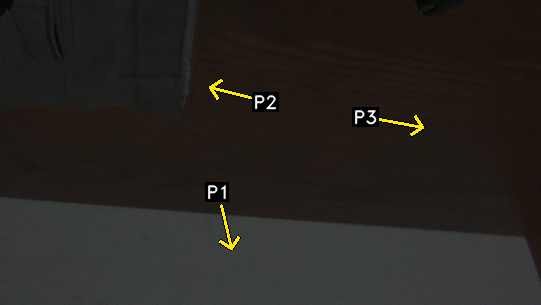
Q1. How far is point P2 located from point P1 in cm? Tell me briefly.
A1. About 27.1 centimeters, straight-line.

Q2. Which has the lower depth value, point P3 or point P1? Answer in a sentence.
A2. The closer one is point P3.

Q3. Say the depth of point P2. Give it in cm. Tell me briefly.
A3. 37.6 centimeters.

